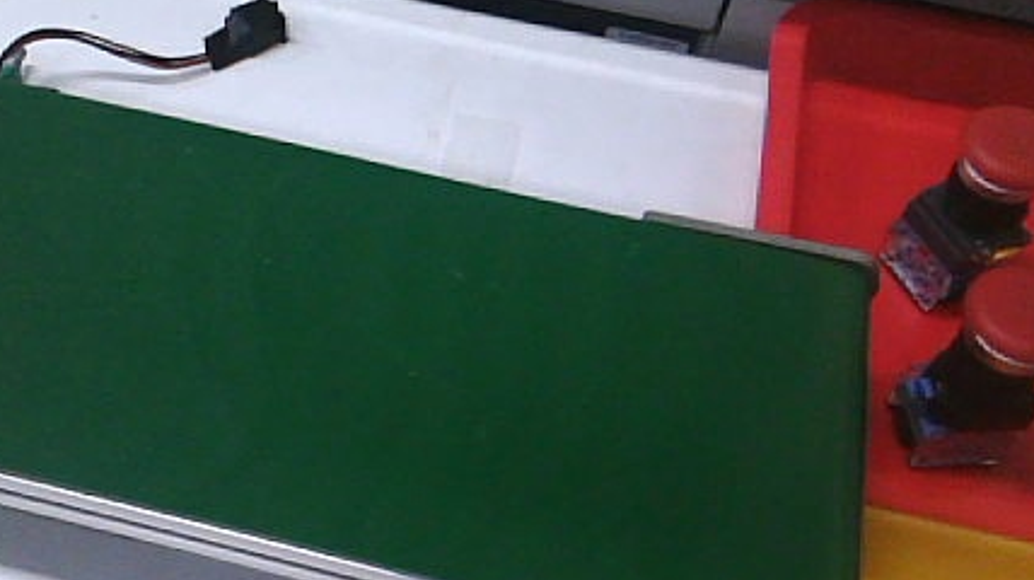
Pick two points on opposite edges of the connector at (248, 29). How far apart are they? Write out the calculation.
True span ~ 3.9 cm
Edges: (206, 50), (281, 13)
Span in pixels = sqrt((281 - 206)**2 + (50 - 13)**2) = 84 px
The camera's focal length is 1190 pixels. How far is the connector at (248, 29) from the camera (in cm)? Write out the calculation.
Distance = focal length * true span / span in pixels = 1190 * 3.9 / 84 = 55.2 cm
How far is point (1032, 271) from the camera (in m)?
0.384
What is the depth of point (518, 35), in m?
0.557
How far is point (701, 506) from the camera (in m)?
0.345
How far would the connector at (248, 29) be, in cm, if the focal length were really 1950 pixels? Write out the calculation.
Distance = focal length * true span / span in pixels = 1950 * 3.9 / 84 = 90.5 cm
